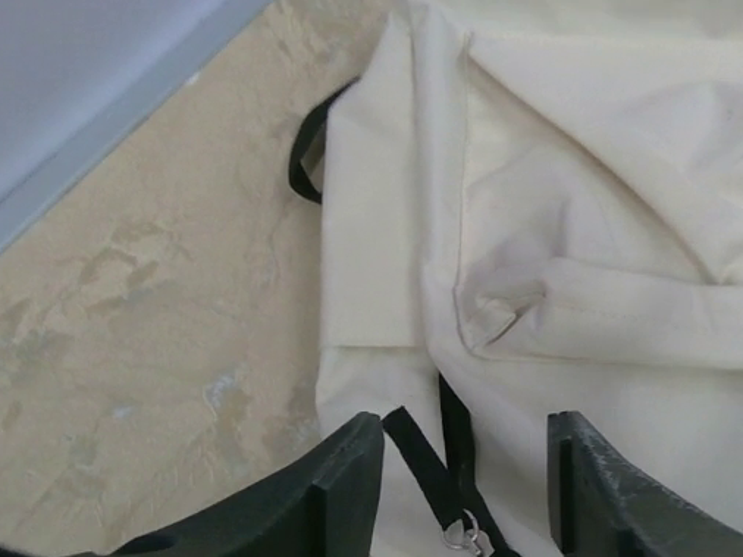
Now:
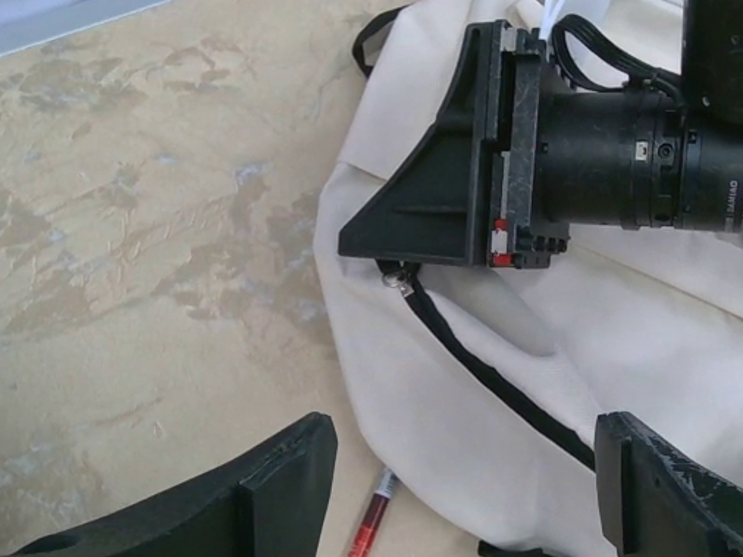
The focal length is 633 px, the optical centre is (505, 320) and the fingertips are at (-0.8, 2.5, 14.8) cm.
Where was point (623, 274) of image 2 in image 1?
[723, 379]
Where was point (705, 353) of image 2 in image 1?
out of view
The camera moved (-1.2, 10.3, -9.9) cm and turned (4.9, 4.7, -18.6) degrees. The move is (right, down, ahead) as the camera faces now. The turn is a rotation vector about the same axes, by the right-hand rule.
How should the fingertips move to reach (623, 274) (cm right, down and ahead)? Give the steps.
In image 1: (723, 379)
Lens distortion: small
Corrected for the turn = (723, 379) rotated by (-4.9, -4.7, 18.6) degrees = (632, 489)
Parallax in y = 489 − 274 = 215 px
Pixels from centre = 489 − 320 = 169 px
Depth = (focal length × move down − pixels from centre × move ahead) ÷ parallax = (633 × 10.3 − 169 × (-9.9)) ÷ 215 = (6519.9 − (-1673.1)) ÷ 215 = 8193 ÷ 215 = 38.1 cm
Right of the camera = (x − centre x) × depth ÷ focal length = (623 − 505) × 38.1 ÷ 633 = 7.1 cm
Down from the camera = (y − centre y) × depth ÷ focal length = (274 − 320) × 38.1 ÷ 633 = -2.8 cm
From the fingertips = (right, down, depth) − fingertips = (7.1, -2.8, 38.1) − (-0.8, 2.5, 14.8) = (7.9, -5.3, 23.3) cm
Between the fingers? no
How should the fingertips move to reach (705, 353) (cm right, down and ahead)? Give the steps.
In image 1: out of view, so can't triangulate
Depth by eye ≈ 37.8 cm
Right of the camera = (x − centre x) × depth ÷ focal length = (705 − 505) × 37.8 ÷ 633 = 11.9 cm
Down from the camera = (y − centre y) × depth ÷ focal length = (353 − 320) × 37.8 ÷ 633 = 2.0 cm
From the fingertips = (right, down, depth) − fingertips = (11.9, 2.0, 37.8) − (-0.8, 2.5, 14.8) = (12.7, -0.5, 23.0) cm
Between the fingers? no
